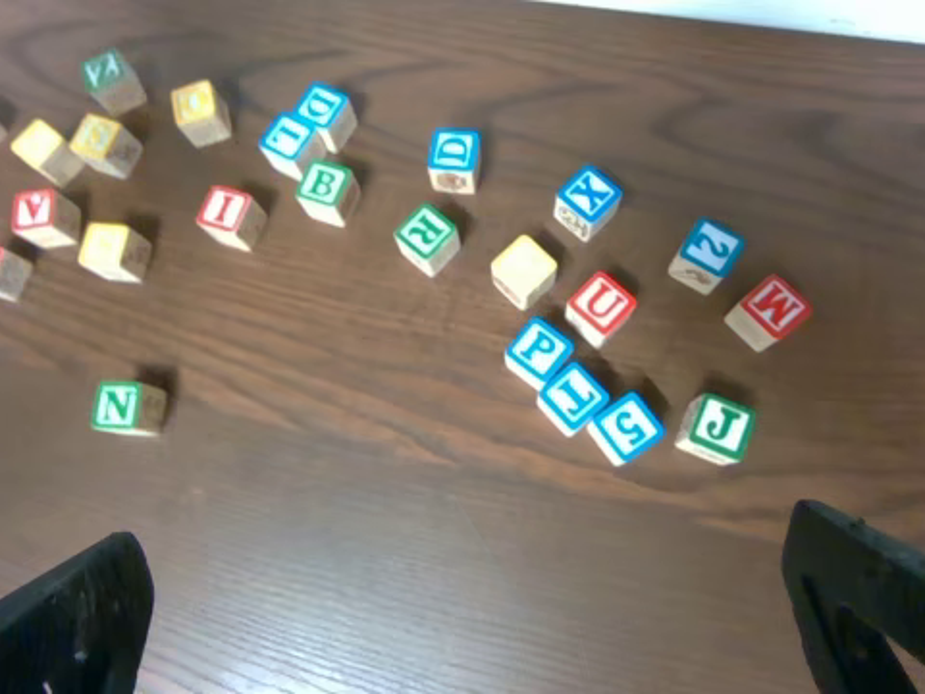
**In the camera image, is the blue block at pixel 542,347 up or down from the green block at pixel 426,230?**
down

**Does forward motion of 20 cm put the gripper's fingertips on the far side of the point level with the green block at pixel 426,230?**
no

**Lateral avoidance of the blue block at pixel 542,347: which direction should the gripper move?**
left

**In which horizontal direction in the image should the gripper be moved to increase its clearance from the green block at pixel 426,230?**
right

